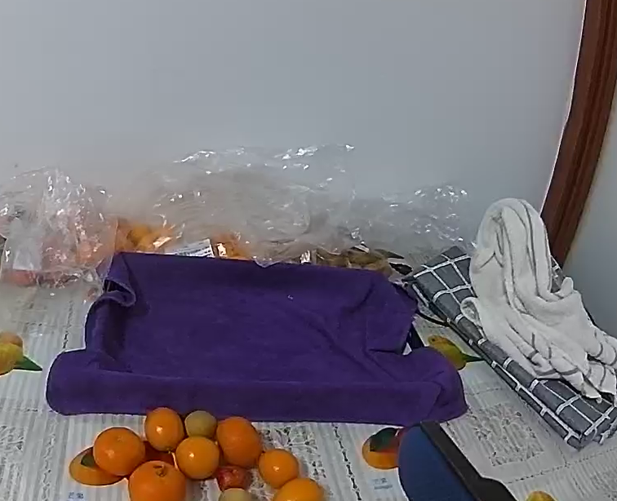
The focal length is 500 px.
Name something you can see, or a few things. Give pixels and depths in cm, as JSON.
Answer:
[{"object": "purple towel-lined tray", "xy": [256, 339], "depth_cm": 51.9}, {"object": "white towel", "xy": [538, 299], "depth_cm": 55.0}]

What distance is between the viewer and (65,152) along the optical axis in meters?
0.595

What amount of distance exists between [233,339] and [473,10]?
57.7cm

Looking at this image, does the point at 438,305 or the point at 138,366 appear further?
the point at 438,305

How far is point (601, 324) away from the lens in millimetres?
753

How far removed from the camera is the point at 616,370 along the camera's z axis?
537 millimetres

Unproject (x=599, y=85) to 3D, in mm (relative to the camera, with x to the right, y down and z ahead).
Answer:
(515, -280, 725)

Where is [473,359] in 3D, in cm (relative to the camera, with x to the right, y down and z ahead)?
(20.4, 12.6, 57.6)

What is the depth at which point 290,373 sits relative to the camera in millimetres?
482

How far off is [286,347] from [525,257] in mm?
319

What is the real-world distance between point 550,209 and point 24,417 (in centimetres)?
86.6

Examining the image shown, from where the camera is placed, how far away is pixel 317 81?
0.649 metres

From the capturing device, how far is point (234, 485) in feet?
1.127

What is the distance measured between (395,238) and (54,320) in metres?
0.420

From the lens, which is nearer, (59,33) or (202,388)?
(202,388)

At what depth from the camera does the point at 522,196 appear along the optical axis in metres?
0.836

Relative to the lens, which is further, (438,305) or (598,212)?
(598,212)

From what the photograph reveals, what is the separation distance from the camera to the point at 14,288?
1.642ft
